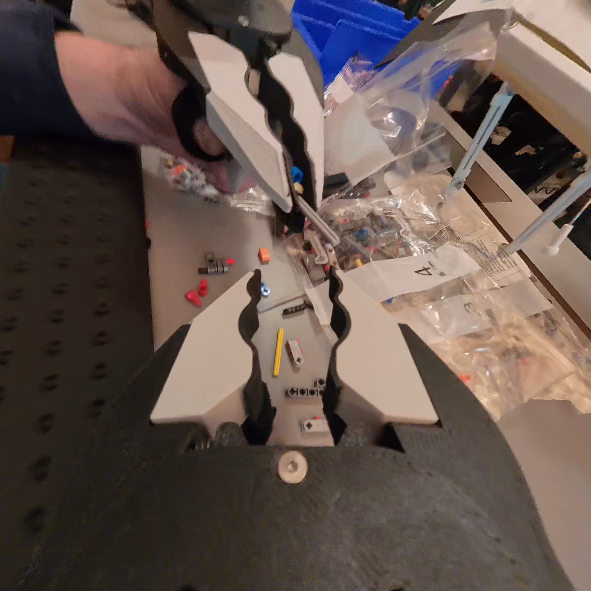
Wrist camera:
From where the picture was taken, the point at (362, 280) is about 23.5 cm away.
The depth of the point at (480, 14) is 30.4 cm.
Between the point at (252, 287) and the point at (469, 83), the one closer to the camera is the point at (252, 287).
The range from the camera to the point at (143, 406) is 6.4 cm.
